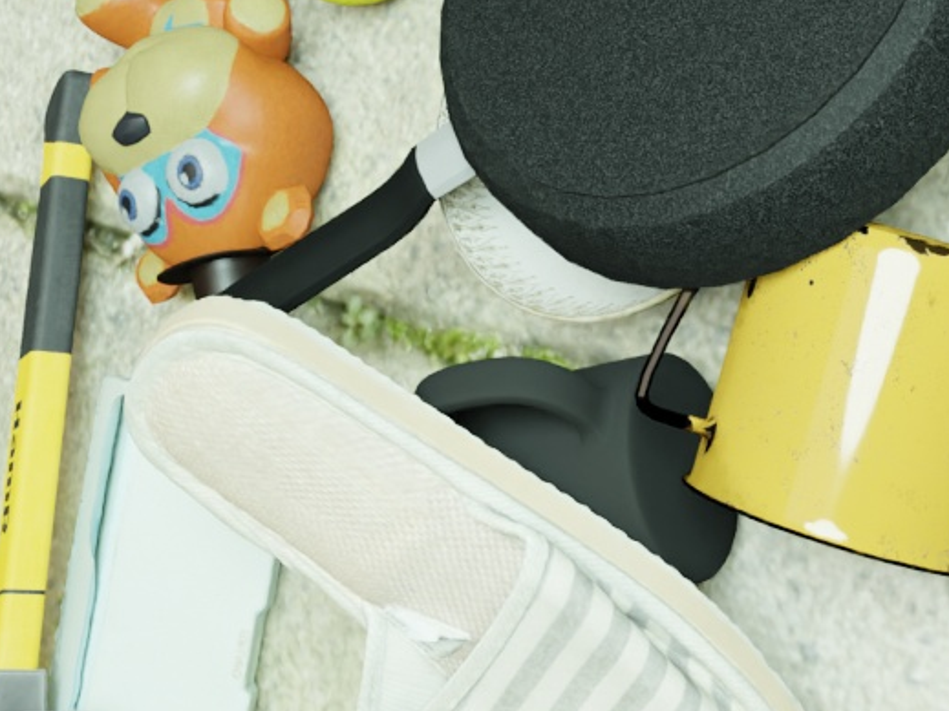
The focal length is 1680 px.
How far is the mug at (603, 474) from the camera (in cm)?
57.3
